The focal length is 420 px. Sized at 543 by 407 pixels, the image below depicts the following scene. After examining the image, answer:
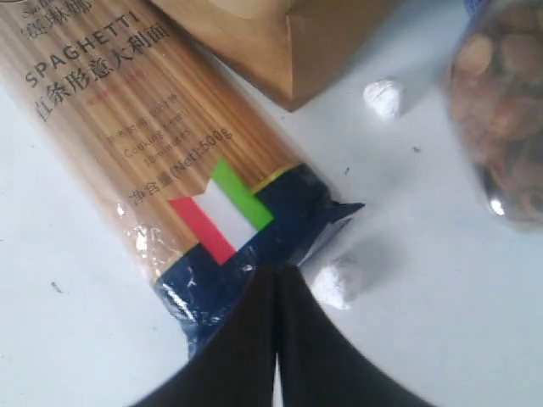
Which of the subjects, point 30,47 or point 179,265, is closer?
point 179,265

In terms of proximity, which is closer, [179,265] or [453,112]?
[179,265]

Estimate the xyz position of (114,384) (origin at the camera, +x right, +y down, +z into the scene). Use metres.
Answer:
(-0.069, 0.089, 0.188)

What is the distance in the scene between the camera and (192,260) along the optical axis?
0.564ft

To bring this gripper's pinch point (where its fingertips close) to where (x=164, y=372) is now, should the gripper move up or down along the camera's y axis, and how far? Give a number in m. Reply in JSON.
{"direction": "down", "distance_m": 0.052}

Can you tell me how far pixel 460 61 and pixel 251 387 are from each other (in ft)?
0.62

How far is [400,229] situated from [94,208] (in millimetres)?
150

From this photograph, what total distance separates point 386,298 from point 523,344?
58 millimetres

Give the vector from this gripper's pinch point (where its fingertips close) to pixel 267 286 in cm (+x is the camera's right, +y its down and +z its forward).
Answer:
(-0.2, -0.7, -1.9)

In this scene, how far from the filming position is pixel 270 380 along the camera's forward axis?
0.07 meters

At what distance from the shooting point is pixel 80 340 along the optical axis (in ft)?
0.64

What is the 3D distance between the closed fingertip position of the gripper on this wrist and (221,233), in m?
0.06

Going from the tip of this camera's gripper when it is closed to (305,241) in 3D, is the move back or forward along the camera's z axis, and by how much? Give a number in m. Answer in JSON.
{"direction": "forward", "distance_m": 0.053}

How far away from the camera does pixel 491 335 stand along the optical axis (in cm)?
17.9

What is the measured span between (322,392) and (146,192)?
0.452 feet

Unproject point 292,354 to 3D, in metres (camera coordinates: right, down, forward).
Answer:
(0.004, 0.030, 0.074)

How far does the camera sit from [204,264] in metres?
0.17

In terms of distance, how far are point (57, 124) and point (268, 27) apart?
113 millimetres

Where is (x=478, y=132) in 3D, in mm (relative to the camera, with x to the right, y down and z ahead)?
(96, -24, 195)

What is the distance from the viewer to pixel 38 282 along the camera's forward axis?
202mm

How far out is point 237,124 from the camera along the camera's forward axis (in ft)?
0.63

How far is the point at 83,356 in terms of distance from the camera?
0.19 m

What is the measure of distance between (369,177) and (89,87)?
140 mm

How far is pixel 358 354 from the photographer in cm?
7.5
